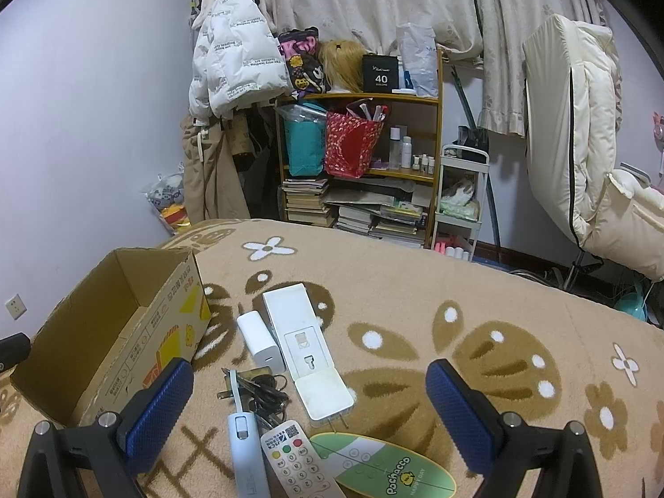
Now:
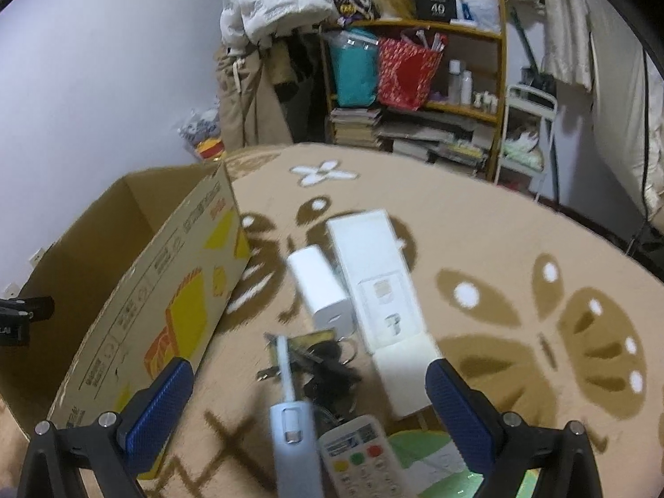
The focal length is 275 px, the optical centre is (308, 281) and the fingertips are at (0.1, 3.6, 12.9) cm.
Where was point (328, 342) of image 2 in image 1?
[265, 375]
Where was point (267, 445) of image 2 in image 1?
[226, 446]
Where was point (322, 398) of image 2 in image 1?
[261, 412]
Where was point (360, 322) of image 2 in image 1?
[286, 361]
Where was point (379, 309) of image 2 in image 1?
[299, 352]
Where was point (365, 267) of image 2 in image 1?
[288, 324]
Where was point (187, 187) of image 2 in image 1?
[167, 268]
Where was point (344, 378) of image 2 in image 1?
[276, 397]
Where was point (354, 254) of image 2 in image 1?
[281, 316]
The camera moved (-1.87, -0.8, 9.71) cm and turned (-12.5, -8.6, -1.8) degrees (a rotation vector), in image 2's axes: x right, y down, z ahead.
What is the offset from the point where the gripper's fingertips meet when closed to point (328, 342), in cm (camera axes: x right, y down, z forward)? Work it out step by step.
Same point in image 1: (265, 375)
Lens distortion: too large to triangulate
Depth ≈ 19.5 cm
Right of the camera = (x - centre x) × depth / focal length = (328 - 308) × 19.5 / 275 = 1.4 cm
Down from the camera = (y - centre y) × depth / focal length = (342 - 281) × 19.5 / 275 = 4.3 cm
From the fingertips = (right, down, depth) - fingertips = (1.4, 4.3, 19.5) - (0.1, 3.6, 12.9) = (1.3, 0.7, 6.6) cm
Between the fingers? no
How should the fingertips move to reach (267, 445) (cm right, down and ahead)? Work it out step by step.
Same point in image 1: (226, 446)
Lens distortion: too large to triangulate
Depth ≈ 16.0 cm
Right of the camera ≈ -2.8 cm
Down from the camera ≈ 11.1 cm
From the fingertips = (right, down, depth) - fingertips = (-2.8, 11.1, 16.0) - (0.1, 3.6, 12.9) = (-2.9, 7.5, 3.1) cm
Between the fingers? no
